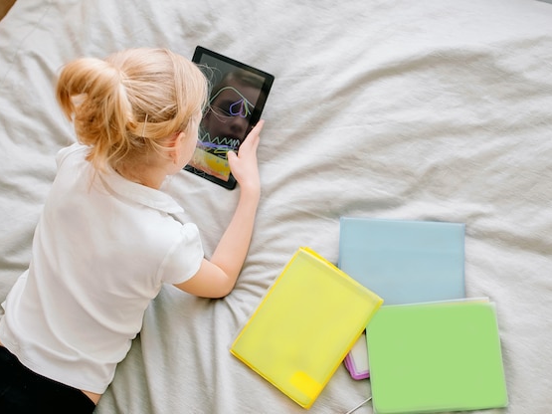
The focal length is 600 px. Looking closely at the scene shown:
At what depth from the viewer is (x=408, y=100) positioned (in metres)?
1.00

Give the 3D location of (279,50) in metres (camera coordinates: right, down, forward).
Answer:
(0.01, -0.28, 1.07)

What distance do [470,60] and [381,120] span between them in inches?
7.0

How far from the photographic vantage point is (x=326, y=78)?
104 cm

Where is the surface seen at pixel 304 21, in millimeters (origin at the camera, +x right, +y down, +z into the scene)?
(52, -332, 1072)

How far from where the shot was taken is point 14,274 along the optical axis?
1.00 metres

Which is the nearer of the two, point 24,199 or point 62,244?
point 62,244

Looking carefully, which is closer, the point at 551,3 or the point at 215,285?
the point at 215,285

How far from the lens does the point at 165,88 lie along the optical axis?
0.77 metres

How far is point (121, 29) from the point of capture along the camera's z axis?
1128 mm

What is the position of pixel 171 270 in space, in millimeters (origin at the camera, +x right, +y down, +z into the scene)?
(-149, 90, 856)

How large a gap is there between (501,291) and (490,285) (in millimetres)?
18

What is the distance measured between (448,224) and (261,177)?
0.32m

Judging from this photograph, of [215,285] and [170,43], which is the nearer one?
[215,285]

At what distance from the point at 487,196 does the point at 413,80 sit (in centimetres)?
23

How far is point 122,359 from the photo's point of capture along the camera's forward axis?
941mm

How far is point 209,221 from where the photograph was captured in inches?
40.1

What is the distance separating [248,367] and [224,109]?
1.45 ft

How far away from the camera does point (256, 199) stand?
1.00 m

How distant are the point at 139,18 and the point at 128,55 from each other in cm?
38

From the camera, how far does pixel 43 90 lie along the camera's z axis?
3.63ft
